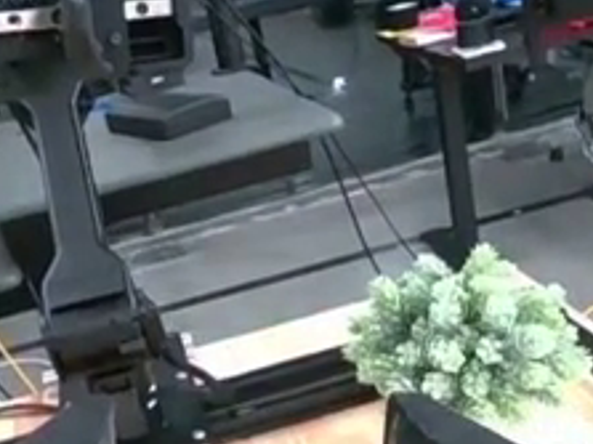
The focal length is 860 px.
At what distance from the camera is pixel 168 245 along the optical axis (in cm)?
366.2

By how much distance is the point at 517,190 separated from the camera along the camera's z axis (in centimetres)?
347.4

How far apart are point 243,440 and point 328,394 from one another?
81mm

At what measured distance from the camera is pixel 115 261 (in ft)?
2.14

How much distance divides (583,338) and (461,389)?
0.680 ft

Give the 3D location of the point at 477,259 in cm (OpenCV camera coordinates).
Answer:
(11.9, 2.6, 60.2)

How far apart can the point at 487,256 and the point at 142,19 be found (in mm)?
301

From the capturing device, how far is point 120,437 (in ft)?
2.21

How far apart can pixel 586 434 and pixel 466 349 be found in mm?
138

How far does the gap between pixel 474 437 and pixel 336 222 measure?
3.42 meters

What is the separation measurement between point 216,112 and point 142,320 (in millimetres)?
541

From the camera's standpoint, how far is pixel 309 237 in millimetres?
3409

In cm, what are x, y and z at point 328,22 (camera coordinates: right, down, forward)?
(11.6, -81.2, 363.3)

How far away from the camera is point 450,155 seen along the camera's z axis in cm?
278.5

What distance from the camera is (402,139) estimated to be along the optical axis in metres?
3.85

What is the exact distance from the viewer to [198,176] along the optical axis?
103.3cm

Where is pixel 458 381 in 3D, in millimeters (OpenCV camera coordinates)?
(99, 100, 551)

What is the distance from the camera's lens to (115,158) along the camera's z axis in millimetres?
1102
